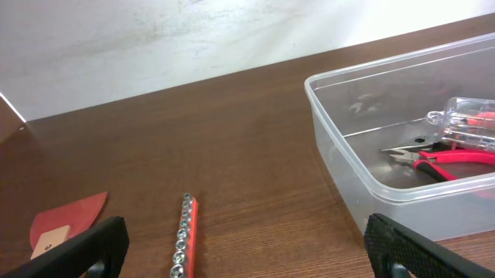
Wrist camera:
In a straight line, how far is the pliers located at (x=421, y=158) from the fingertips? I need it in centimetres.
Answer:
Approx. 27.2cm.
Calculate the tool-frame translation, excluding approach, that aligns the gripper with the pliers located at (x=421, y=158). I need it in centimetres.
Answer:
Right by 19.7cm / down by 7.1cm.
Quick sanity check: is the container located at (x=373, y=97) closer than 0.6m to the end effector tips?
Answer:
Yes.
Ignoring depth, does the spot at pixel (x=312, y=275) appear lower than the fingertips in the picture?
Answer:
Yes.
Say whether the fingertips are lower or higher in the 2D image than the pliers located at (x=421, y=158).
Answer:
Lower.
